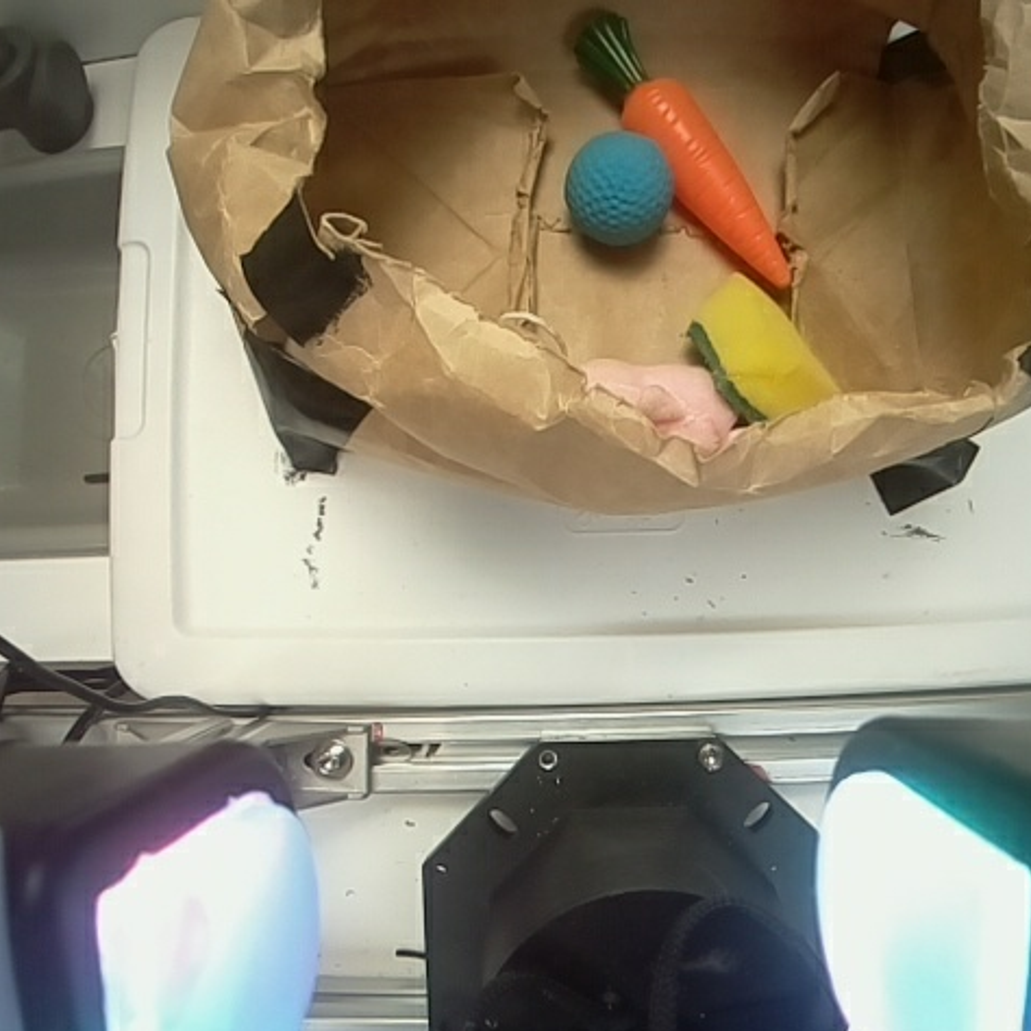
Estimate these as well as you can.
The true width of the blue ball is four centimetres.
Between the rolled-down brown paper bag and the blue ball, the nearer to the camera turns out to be the rolled-down brown paper bag.
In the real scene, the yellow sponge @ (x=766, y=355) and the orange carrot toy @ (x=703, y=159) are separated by nine centimetres, point to point.
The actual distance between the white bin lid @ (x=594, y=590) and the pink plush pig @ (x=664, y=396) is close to eight centimetres.
